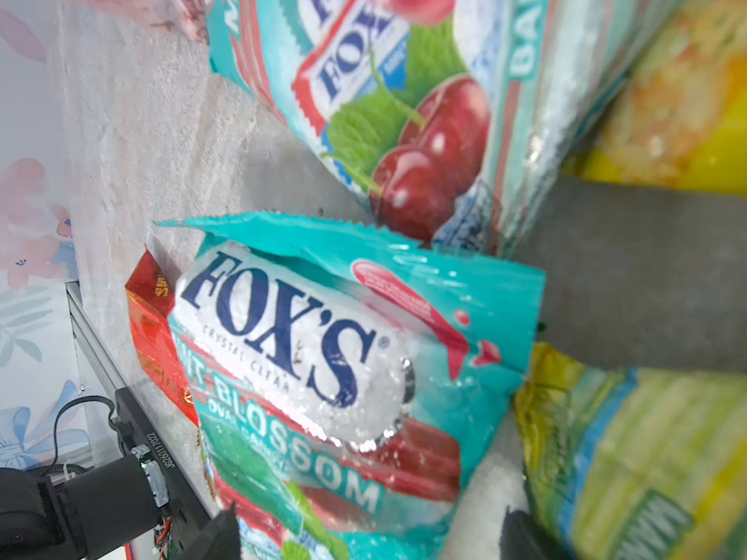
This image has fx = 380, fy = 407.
If the image is given a quarter turn clockwise, would the green-and-yellow packet at (707, 493) end up below or above the red packet at (151, 337)?
Below
Would the red packet at (151, 337) mostly fit inside a crop of the image's left half?
Yes
In a sideways sweep starting at the far right edge of the camera view, does the gripper line up with the blurred grey bar at (736, 284) after or before its current spot?
Before
Suppose an object were set at the exact midpoint of the green-and-yellow packet at (707, 493) and the teal mint packet at (318, 359). Would it show up right of the green-and-yellow packet at (707, 493) in the image?
No
If the screen darkens row by row starting at the bottom, which of the green-and-yellow packet at (707, 493) or the blurred grey bar at (736, 284) goes dark first?
The green-and-yellow packet
To approach the teal mint packet at (318, 359) from the side facing the blurred grey bar at (736, 284), do I come in from the left or right, in the camera view?
Right
